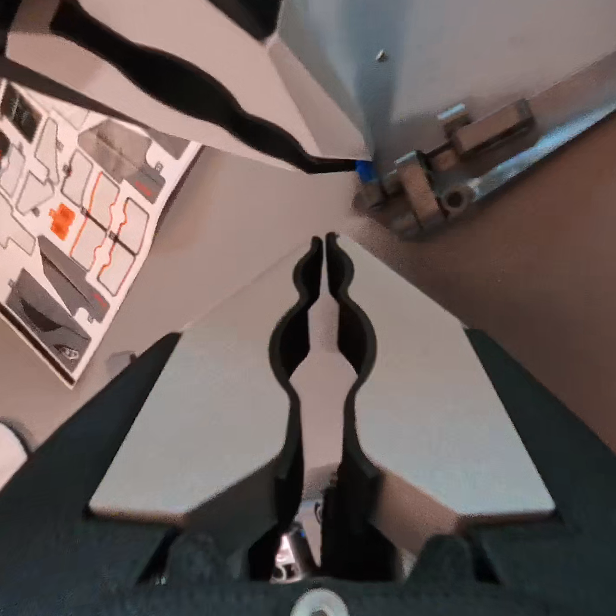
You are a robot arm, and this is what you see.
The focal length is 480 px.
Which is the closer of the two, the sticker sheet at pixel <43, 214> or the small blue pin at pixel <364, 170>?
the small blue pin

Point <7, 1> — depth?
about 11.0 centimeters

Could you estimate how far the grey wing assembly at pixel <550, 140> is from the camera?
about 13.3 centimeters

